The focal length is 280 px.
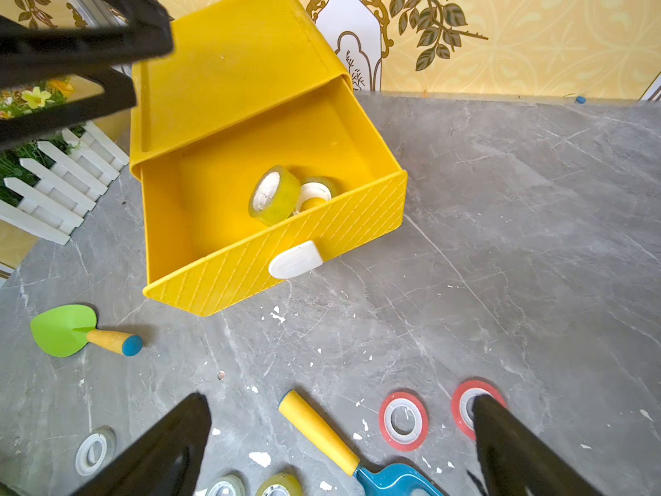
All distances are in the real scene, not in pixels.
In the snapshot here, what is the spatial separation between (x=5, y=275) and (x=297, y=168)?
599 millimetres

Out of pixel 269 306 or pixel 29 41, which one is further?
pixel 269 306

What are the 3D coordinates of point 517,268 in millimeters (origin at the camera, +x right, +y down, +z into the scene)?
(236, 24, 350)

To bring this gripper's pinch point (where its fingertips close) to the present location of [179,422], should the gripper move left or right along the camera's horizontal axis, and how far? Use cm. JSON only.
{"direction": "left", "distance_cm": 4.5}

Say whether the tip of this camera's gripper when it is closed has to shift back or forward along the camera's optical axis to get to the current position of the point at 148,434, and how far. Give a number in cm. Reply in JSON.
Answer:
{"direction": "back", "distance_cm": 2.2}

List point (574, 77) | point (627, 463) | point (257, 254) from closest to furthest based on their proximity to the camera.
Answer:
point (257, 254), point (627, 463), point (574, 77)

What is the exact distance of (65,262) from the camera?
48.2 cm

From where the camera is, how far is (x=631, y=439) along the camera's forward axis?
0.260 meters

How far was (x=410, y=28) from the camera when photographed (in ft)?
1.552

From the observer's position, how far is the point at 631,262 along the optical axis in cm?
32.9

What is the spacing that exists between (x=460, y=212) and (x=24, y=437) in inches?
25.16

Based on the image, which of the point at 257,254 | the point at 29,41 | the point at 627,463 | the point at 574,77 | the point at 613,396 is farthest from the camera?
the point at 574,77

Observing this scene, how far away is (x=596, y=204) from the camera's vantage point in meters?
0.369

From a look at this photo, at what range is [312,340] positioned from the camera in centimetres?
35.3

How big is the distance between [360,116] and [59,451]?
50.0 centimetres

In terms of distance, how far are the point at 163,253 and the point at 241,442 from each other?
0.751 feet

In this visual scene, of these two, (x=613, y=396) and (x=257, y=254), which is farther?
(x=613, y=396)

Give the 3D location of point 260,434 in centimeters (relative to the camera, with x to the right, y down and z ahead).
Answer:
(-7.9, 19.7, 31.6)

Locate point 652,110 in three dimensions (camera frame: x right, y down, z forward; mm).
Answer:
(496, -198, 422)

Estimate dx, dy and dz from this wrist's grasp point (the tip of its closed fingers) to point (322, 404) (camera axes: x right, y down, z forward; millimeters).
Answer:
(-11, 116, 224)

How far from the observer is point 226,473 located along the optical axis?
0.305m

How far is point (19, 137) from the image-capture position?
139 millimetres

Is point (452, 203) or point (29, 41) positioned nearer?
point (29, 41)

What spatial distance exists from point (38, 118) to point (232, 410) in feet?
1.012

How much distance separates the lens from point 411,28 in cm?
47.3

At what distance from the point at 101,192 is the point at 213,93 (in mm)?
473

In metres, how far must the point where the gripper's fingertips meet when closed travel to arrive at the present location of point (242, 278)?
0.130
